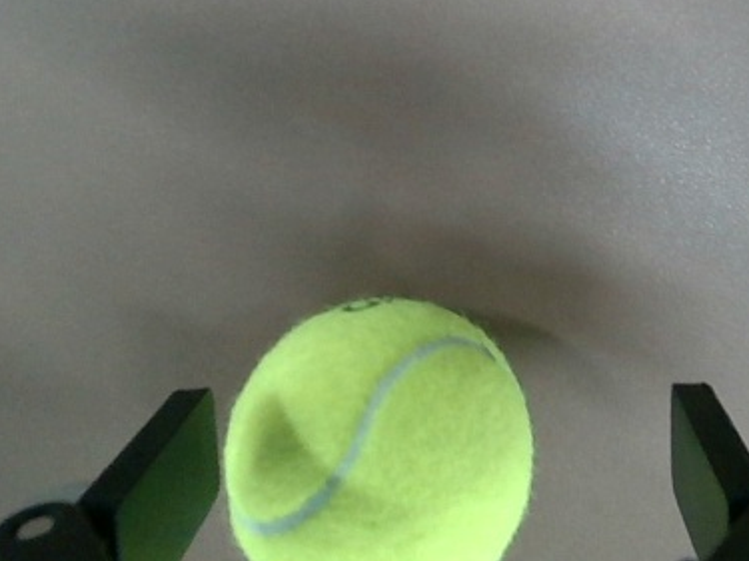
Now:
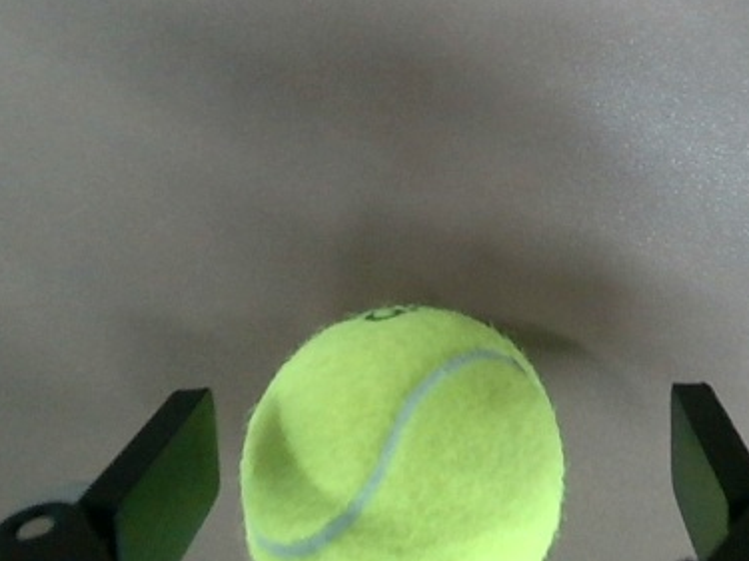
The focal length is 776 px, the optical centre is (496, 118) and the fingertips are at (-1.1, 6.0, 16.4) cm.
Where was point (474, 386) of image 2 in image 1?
[444, 370]
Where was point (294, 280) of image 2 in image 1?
[278, 275]
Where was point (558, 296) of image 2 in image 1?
[530, 287]
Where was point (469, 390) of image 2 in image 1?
[439, 375]
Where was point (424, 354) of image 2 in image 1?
[396, 341]
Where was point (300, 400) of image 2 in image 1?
[280, 386]
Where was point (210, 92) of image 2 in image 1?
[194, 96]
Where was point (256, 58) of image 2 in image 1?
[238, 63]
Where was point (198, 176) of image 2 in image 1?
[184, 176]
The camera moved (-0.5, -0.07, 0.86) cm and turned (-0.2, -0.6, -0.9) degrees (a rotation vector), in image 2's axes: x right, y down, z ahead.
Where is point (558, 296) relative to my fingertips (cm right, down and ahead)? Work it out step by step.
Match in image 1: (530, 287)
Lens distortion: small
Without the rotation = (530, 287) rotated by (0.2, 0.6, 0.9) degrees = (535, 285)
Shift in x = 535 - 558 = -23 px
Pixels from centre = 535 - 496 = 39 px
Depth = (focal length * move right - pixels from centre * move ahead) / shift = (776 * (-0.5) - 39 * 0.86) / (-23) = (-388 - 33.54) / (-23) = -421.54 / (-23) = 18.3 cm
Right of the camera = (x - centre x) * depth / focal length = (558 - 496) * 18.3 / 776 = 1.5 cm
Down from the camera = (y - centre y) * depth / focal length = (296 - 118) * 18.3 / 776 = 4.2 cm
From the fingertips = (right, down, depth) - fingertips = (1.5, 4.2, 18.3) - (-1.1, 6.0, 16.4) = (2.6, -1.8, 1.9) cm
Between the fingers? no
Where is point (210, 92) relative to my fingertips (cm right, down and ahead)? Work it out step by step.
Match in image 1: (194, 96)
Lens distortion: small
Without the rotation = (194, 96) rotated by (0.2, 0.6, 0.9) degrees = (204, 89)
Shift in x = 204 - 210 = -6 px, too small to triangulate
Depth: about 18.6 cm
Right of the camera = (x - centre x) * depth / focal length = (210 - 496) * 18.6 / 776 = -6.9 cm
Down from the camera = (y - centre y) * depth / focal length = (92 - 118) * 18.6 / 776 = -0.6 cm
From the fingertips = (right, down, depth) - fingertips = (-6.9, -0.6, 18.6) - (-1.1, 6.0, 16.4) = (-5.8, -6.6, 2.2) cm
Between the fingers? no
